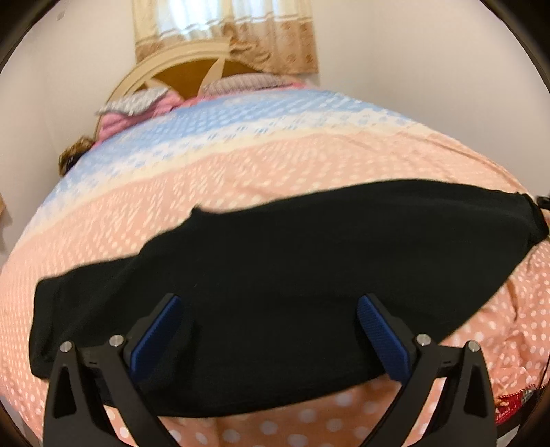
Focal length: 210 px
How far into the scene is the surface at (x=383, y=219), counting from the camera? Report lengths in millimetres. 153 mm.
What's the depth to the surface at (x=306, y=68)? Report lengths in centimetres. 139.7 cm.
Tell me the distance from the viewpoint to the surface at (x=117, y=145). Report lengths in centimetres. 70.0 cm.
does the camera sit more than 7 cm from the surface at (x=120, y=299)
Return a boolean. True
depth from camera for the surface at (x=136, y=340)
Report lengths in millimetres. 64 mm.
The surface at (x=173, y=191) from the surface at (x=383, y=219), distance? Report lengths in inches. 10.8 in.
